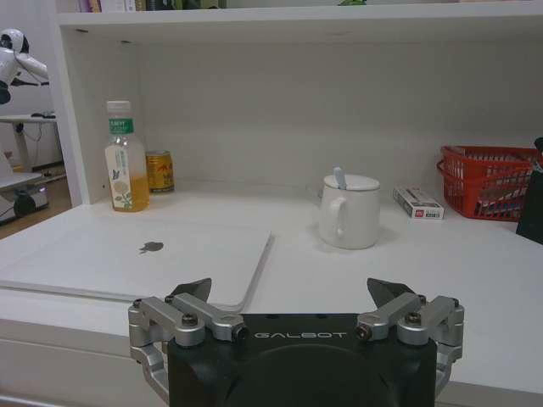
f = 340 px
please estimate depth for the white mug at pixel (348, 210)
47.7 cm or so.

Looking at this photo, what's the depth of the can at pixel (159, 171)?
Depth: 71.8 cm.

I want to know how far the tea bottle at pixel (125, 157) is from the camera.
Looks like 59.5 cm.

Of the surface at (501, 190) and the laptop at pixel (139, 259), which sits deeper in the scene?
The surface at (501, 190) is further away.

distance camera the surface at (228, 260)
It's about 43.2 cm away.

